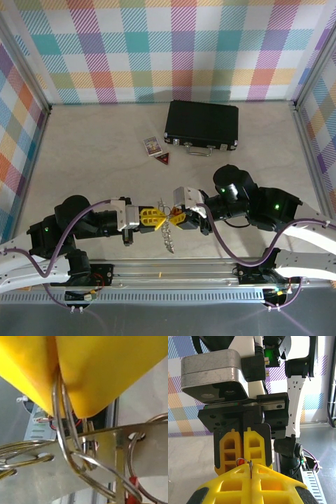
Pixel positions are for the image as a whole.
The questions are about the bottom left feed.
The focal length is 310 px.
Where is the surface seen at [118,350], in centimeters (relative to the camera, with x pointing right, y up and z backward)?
(0.7, 1.4, -6.1)

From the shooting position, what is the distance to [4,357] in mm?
65

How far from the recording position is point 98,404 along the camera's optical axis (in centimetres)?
6.6

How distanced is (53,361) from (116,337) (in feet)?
0.042

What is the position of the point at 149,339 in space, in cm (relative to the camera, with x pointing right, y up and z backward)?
(1.4, 1.8, -6.7)

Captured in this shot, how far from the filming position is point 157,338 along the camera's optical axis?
0.069m

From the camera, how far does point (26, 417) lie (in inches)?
19.68

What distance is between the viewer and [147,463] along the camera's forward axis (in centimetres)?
12.9

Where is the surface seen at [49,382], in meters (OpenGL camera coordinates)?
(-0.006, 0.007, -0.061)

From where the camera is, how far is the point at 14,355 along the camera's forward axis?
0.196 ft

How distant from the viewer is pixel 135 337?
2.47 inches

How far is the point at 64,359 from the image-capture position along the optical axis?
5.7 centimetres

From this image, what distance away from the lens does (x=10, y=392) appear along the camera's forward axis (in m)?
0.531
